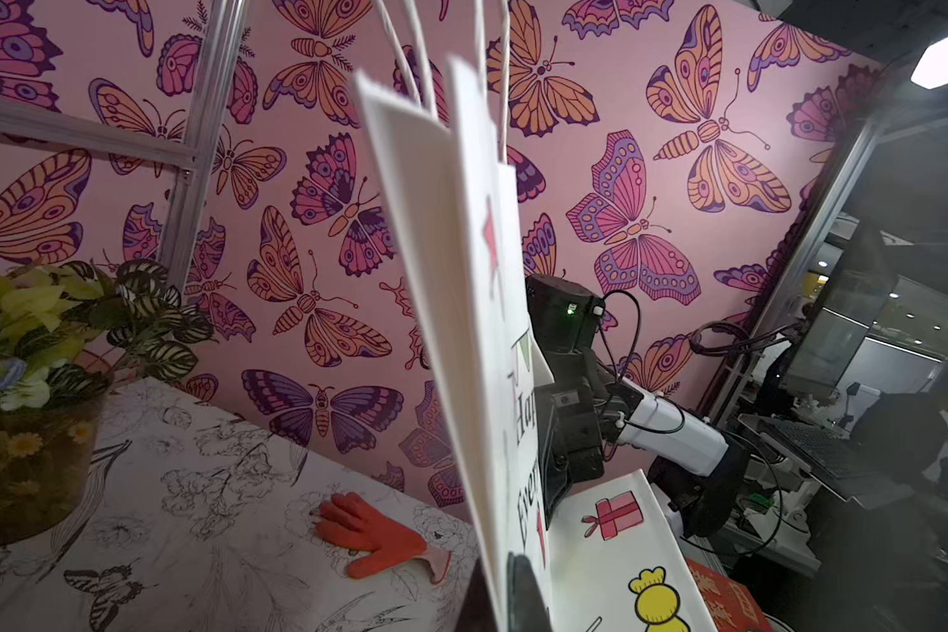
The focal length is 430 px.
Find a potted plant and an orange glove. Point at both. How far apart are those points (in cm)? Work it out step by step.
Potted plant: at (8, 381), depth: about 41.5 cm
Orange glove: at (353, 525), depth: about 66.9 cm
Offset in the image plane: about 33.8 cm
Depth offset = 66.9 - 41.5 = 25.4 cm
Straight-line distance = sqrt(offset in the image plane^2 + depth offset^2) = sqrt(33.8^2 + 25.4^2) = 42.3 cm
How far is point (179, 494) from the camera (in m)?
0.61
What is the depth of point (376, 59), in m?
0.71
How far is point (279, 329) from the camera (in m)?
0.81
